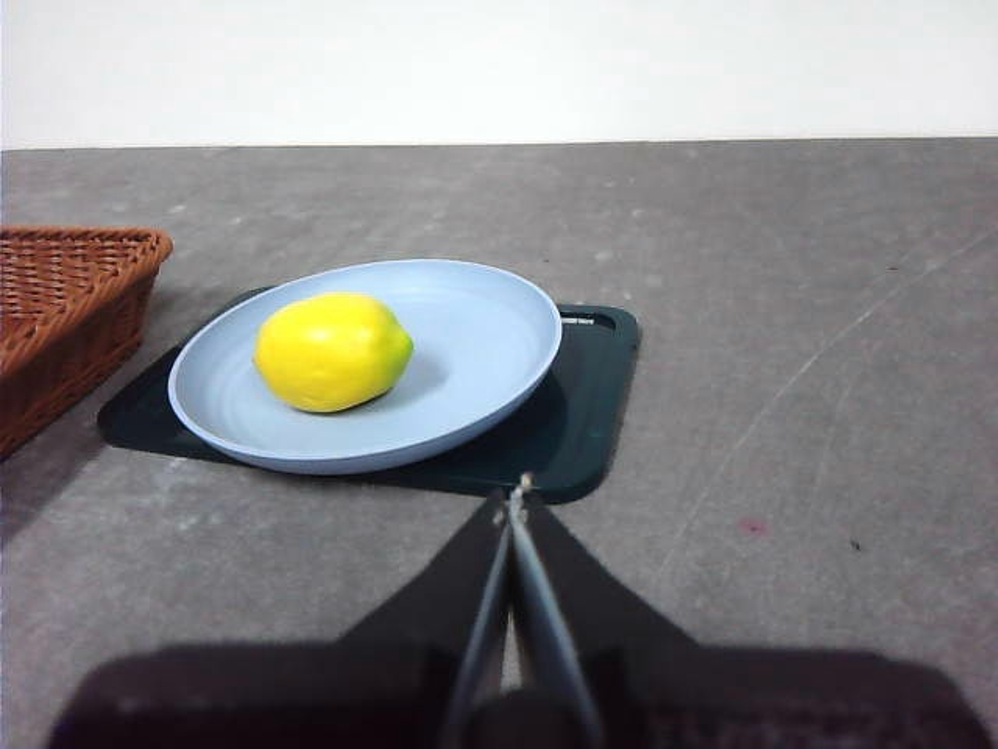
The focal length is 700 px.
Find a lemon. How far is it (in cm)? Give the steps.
Pixel: (334, 350)
Edge pixels: (264, 378), (398, 324)
Apparent span = √((398 − 264)² + (378 − 324)²) = 144 px
Physical span ≈ 7.0 cm
Depth = focal length × physical span / apparent span = 700 × 7.0 / 144 = 34.0 cm
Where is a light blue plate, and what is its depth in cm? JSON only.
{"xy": [484, 326], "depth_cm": 40.9}
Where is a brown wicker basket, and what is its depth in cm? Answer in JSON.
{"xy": [70, 272], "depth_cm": 45.4}
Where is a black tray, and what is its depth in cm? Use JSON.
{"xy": [559, 437], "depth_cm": 33.1}
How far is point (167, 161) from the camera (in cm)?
80.4
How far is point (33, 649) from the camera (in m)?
0.262
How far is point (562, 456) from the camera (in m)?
0.320
